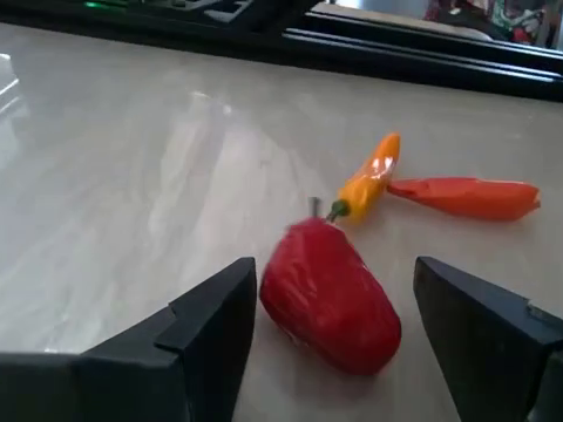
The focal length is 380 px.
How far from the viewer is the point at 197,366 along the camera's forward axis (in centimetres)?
6.5

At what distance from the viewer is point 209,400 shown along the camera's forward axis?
7.1cm

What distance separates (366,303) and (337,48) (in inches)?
9.08

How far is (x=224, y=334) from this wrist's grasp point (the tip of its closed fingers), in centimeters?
4.2

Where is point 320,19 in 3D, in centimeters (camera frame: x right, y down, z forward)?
(3.2, -15.7, 31.0)

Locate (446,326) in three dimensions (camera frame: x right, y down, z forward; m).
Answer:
(0.038, 0.027, 0.085)

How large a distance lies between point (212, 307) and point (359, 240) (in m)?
0.10

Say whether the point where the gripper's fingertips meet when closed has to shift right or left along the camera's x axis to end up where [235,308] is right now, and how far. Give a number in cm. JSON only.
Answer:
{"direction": "left", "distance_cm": 2.6}

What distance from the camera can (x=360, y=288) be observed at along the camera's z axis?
4.46 inches

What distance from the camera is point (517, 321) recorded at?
65 millimetres

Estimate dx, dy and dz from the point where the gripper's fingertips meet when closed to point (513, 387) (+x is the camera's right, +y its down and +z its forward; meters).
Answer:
(0.024, 0.010, -0.046)

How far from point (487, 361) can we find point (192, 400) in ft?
0.18

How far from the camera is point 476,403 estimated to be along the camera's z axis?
0.07m

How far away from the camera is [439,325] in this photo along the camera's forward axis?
8.9 centimetres

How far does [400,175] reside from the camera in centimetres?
20.8

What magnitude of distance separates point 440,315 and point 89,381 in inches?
2.99

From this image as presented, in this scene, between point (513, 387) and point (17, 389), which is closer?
point (17, 389)

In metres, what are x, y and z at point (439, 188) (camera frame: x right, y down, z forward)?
(0.076, -0.011, 0.178)

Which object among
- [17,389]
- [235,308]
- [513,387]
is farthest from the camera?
[235,308]

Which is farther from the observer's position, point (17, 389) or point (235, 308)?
point (235, 308)

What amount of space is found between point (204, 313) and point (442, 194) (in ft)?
0.46

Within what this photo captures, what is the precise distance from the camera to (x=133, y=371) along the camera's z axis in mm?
45

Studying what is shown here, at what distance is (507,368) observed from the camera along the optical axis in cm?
6.4

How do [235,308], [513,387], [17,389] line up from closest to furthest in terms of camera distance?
[17,389] → [513,387] → [235,308]
